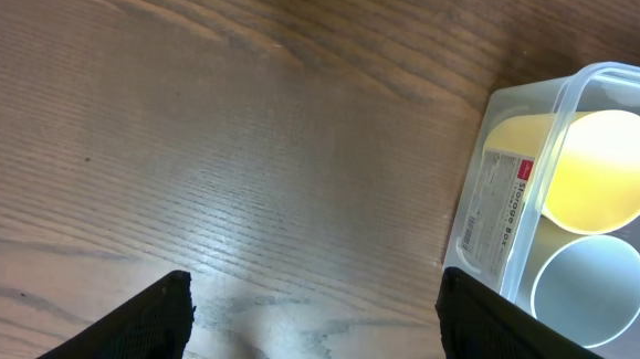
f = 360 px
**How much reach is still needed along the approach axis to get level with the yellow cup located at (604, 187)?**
approx. 4.9 inches

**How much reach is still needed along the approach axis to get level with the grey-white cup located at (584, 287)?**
approx. 4.7 inches

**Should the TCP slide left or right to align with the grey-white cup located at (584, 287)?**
right

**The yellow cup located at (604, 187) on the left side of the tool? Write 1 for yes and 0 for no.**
0

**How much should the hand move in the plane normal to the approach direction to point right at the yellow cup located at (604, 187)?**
7.4 inches right, 1.7 inches down

